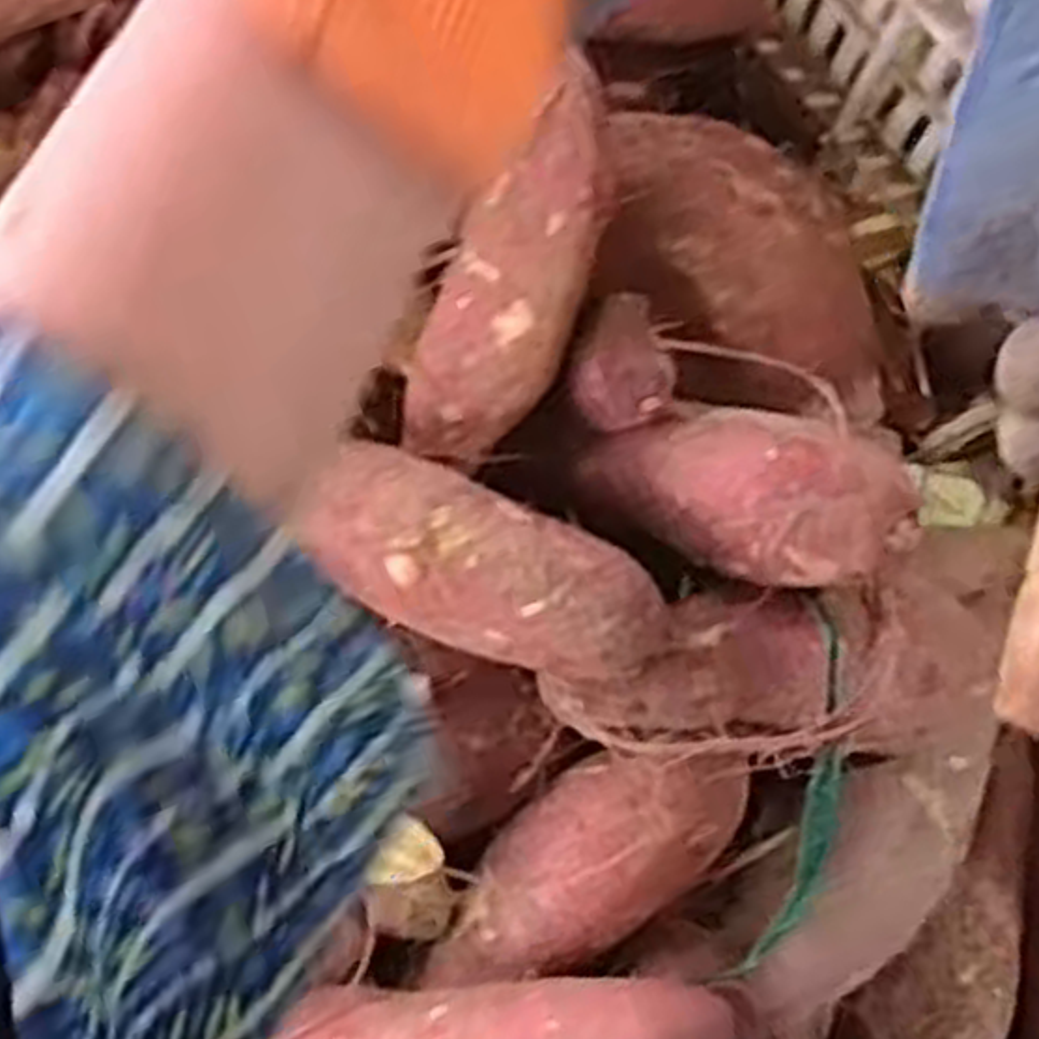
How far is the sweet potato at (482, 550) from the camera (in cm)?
40.8
